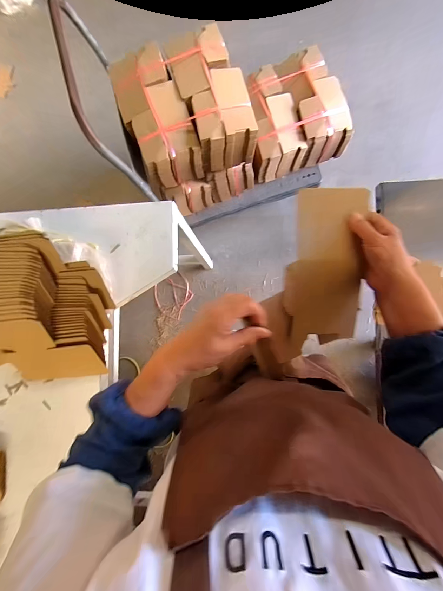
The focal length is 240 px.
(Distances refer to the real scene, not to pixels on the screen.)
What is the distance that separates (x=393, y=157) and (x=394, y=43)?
19.97 inches

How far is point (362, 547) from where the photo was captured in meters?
0.152

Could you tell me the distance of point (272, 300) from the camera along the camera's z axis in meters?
0.386

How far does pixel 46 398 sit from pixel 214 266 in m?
0.905

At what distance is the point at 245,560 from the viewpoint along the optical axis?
0.487ft

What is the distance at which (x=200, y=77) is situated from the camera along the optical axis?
787 mm

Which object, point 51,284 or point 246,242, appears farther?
point 246,242

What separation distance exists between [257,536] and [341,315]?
322 mm

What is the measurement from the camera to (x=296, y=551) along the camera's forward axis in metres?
0.154

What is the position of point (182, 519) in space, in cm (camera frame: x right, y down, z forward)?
(-2.7, 15.6, 17.0)

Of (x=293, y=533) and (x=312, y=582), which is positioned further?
(x=293, y=533)

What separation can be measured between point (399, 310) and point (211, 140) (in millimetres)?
749

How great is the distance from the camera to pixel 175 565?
0.492 ft

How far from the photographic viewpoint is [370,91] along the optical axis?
118.4cm

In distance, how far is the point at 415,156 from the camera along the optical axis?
3.667ft

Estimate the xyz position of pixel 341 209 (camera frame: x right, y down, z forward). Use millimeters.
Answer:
(179, -128, 364)

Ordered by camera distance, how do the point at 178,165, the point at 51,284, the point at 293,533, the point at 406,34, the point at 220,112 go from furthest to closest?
1. the point at 406,34
2. the point at 178,165
3. the point at 220,112
4. the point at 51,284
5. the point at 293,533

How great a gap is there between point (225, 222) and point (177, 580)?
1.266 metres

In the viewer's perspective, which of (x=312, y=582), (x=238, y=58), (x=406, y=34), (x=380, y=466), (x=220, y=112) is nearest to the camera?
(x=312, y=582)

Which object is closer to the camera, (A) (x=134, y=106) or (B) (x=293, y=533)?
(B) (x=293, y=533)

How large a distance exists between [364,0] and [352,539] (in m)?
1.906

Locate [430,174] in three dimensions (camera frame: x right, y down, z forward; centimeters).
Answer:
(92.2, -53.6, 108.0)

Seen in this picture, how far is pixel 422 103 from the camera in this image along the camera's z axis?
3.539ft
